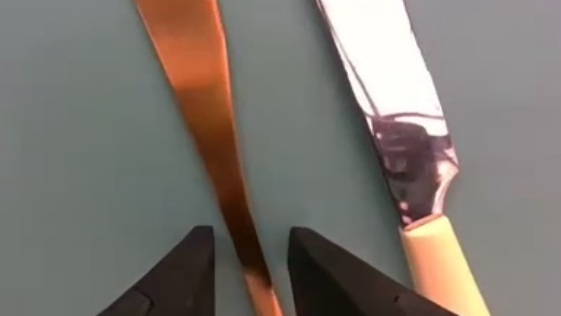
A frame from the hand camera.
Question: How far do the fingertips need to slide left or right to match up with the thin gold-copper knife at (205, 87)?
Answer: Left 1.1 cm.

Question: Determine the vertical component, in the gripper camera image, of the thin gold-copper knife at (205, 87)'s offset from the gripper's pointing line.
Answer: Up 3.6 cm.

